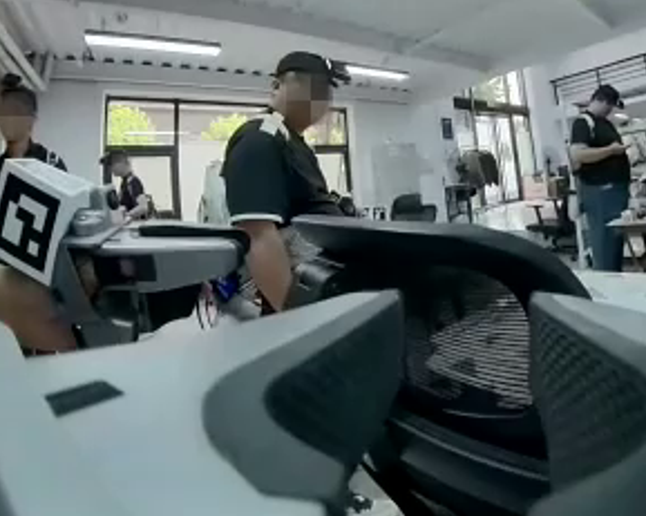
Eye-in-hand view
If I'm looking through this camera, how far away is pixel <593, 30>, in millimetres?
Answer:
The depth is 2354 mm.
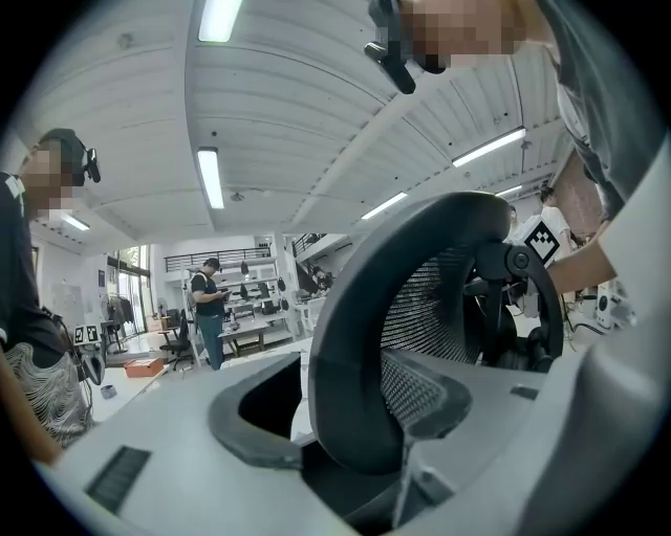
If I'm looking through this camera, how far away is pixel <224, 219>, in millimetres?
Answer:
The depth is 3028 mm.
